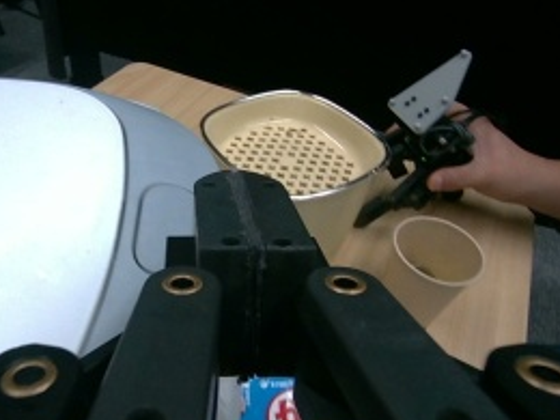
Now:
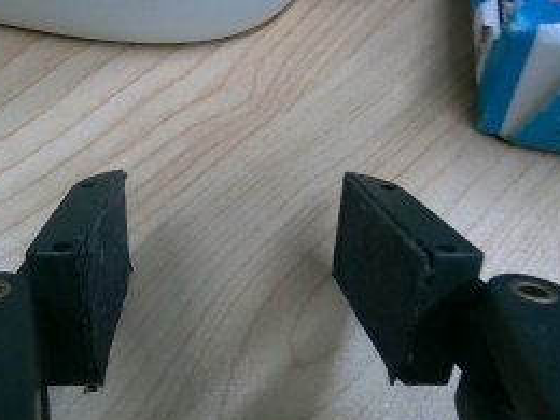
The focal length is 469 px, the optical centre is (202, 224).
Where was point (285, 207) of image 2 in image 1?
out of view
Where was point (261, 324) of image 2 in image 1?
out of view
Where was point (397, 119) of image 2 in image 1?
out of view
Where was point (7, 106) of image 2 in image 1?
out of view
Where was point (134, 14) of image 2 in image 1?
out of view
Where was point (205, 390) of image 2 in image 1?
out of view
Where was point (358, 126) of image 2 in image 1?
out of view
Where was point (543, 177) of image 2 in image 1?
out of view
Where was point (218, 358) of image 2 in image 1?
out of view
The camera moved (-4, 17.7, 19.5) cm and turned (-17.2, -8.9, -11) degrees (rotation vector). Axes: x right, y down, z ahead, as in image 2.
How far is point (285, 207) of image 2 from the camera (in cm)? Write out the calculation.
In image 1: out of view, so can't triangulate
Depth by eye: about 11.9 cm
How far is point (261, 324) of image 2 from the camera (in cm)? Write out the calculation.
In image 1: out of view, so can't triangulate
Depth by eye: about 10.5 cm
